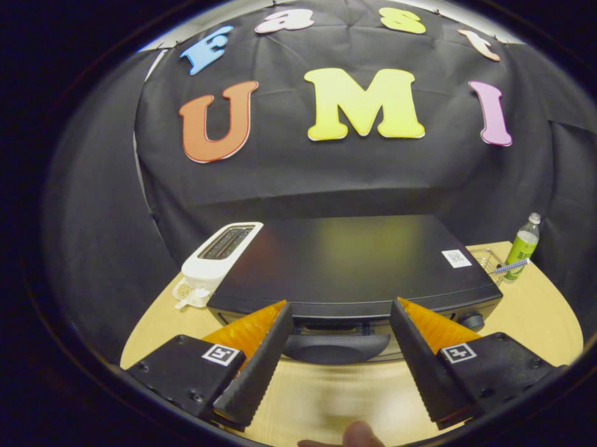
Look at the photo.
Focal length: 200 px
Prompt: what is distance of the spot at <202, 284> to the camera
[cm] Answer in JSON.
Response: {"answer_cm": 30.9}

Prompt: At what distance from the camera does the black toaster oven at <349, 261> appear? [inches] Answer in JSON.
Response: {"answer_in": 9.2}

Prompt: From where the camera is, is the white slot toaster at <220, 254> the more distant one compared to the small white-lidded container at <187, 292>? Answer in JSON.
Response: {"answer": false}

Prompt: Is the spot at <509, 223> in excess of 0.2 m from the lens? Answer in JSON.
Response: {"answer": true}

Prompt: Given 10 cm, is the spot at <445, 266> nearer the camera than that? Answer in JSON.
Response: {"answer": false}

